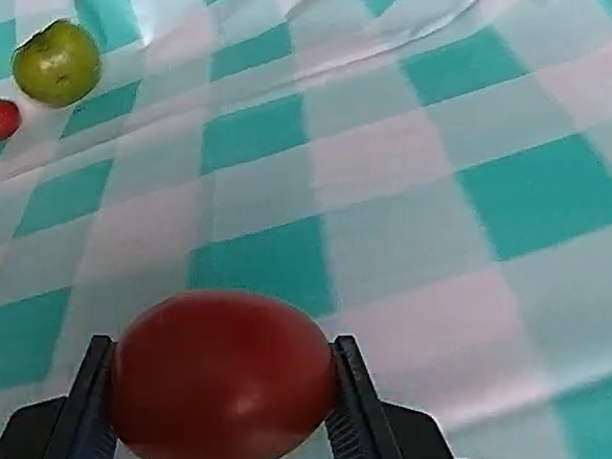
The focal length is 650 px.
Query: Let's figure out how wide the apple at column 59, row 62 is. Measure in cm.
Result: Approx. 6.4 cm.
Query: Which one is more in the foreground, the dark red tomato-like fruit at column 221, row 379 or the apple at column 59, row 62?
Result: The dark red tomato-like fruit.
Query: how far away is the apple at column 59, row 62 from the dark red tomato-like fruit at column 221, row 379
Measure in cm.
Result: Approx. 39.3 cm.
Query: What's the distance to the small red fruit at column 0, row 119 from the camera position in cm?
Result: Approx. 47.4 cm.
